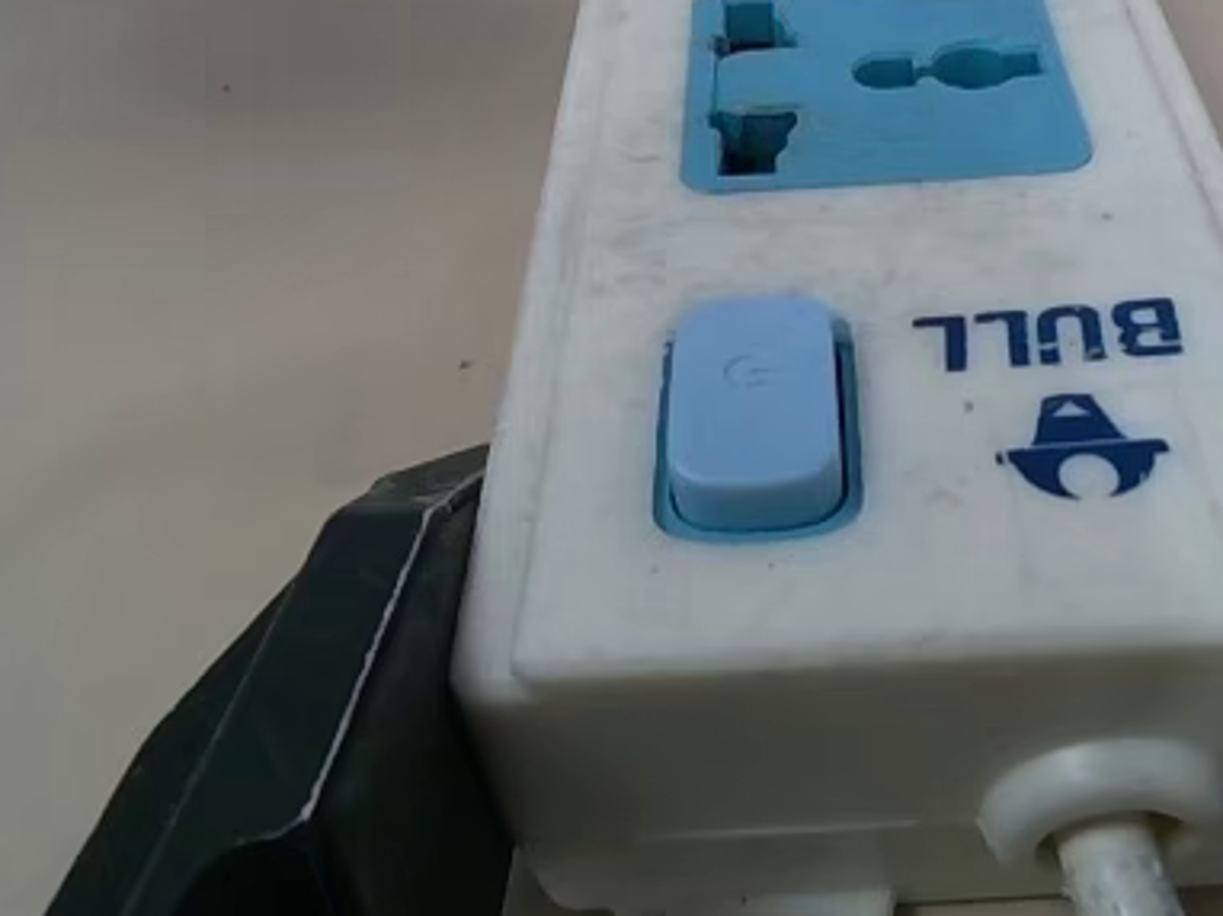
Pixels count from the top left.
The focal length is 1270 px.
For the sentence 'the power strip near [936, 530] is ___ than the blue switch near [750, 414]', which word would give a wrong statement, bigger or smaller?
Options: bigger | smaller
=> smaller
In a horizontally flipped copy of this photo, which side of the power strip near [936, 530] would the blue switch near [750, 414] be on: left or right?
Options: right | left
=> right
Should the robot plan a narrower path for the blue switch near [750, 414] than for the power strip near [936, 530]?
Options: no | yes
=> yes
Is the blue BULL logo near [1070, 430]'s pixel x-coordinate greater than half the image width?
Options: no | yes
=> yes
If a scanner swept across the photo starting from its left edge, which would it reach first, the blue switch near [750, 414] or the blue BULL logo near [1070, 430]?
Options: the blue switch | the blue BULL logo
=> the blue switch
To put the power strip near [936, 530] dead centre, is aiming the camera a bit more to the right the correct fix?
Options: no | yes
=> yes
